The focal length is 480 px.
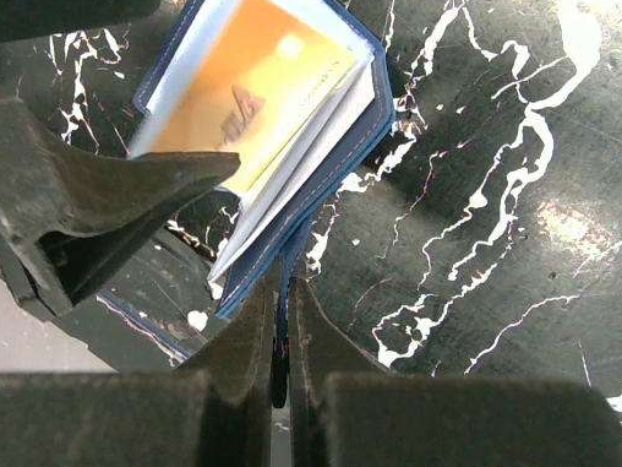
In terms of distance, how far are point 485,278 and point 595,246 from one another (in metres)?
0.046

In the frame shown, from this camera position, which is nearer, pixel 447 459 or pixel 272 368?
pixel 447 459

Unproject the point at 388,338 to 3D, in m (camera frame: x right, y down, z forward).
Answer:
(0.040, 0.055, 0.252)

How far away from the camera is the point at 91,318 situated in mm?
331

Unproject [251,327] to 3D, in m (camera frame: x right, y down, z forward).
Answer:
(-0.013, 0.020, 0.101)

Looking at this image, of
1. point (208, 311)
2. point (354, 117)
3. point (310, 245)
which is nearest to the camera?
point (354, 117)

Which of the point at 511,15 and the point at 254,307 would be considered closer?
the point at 254,307

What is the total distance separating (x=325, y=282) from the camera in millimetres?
253

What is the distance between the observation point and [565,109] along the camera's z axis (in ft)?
0.609

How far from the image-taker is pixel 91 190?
3.83 inches

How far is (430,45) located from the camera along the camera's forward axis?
19.3 cm

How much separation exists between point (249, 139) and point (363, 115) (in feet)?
0.286

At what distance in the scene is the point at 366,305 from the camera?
0.818 ft

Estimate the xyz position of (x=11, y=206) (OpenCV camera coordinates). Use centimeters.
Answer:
(-4.5, -0.4, 7.0)

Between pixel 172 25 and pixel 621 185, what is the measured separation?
0.682 feet

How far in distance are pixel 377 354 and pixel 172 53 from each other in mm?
185

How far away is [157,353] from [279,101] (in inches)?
7.75

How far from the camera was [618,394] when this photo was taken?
0.725ft

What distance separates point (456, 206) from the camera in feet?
0.703

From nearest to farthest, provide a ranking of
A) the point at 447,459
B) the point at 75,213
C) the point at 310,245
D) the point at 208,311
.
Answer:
the point at 447,459 < the point at 75,213 < the point at 310,245 < the point at 208,311

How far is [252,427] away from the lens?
46mm

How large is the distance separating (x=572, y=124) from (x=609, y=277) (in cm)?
6.7

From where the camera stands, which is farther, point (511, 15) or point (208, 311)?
point (208, 311)
